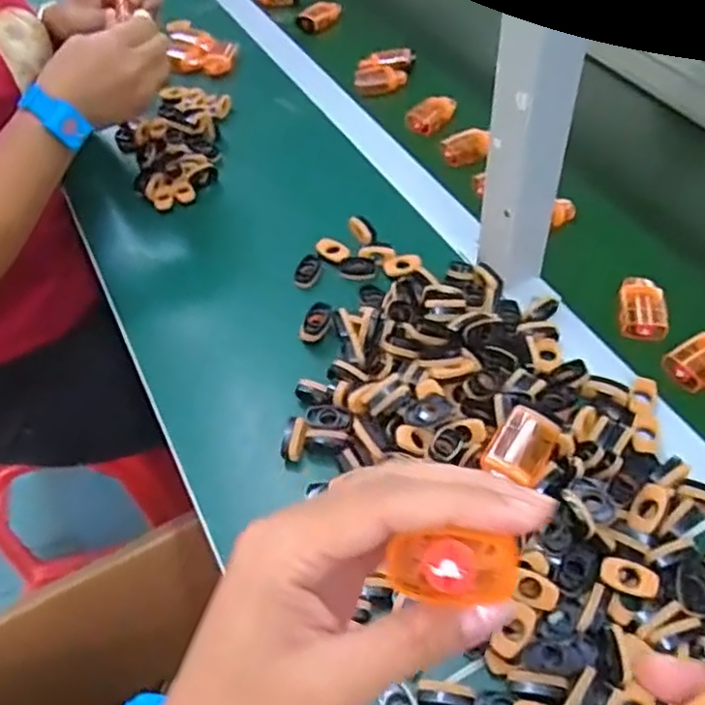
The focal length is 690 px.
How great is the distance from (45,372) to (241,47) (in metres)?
0.473

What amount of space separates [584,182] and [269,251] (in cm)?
44.0

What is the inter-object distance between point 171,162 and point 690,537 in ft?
1.910

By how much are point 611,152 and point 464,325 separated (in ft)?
1.597

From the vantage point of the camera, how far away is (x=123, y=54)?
0.590 m

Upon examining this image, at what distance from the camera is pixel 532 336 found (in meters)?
0.547

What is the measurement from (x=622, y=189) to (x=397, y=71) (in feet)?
1.080

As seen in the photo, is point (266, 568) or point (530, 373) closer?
point (266, 568)

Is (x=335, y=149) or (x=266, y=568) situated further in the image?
(x=335, y=149)

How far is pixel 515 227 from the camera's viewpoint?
0.533 metres

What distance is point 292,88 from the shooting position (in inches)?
32.44

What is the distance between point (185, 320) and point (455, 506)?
1.889 feet

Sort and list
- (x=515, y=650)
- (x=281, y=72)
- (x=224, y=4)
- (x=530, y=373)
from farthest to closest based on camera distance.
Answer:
1. (x=224, y=4)
2. (x=281, y=72)
3. (x=530, y=373)
4. (x=515, y=650)

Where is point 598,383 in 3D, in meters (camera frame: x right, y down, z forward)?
(0.184, 0.023, 0.513)

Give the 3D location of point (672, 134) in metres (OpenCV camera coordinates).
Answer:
(0.393, -0.268, 0.843)

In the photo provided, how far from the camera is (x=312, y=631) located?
197 millimetres

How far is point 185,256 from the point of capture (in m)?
0.721

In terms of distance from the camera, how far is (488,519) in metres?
0.188

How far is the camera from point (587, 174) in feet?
2.941

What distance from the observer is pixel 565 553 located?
0.425 meters

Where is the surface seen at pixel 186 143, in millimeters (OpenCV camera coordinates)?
(-180, -226, 744)

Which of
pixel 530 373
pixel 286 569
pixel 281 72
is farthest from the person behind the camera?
pixel 281 72

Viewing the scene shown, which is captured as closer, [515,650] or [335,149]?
[515,650]
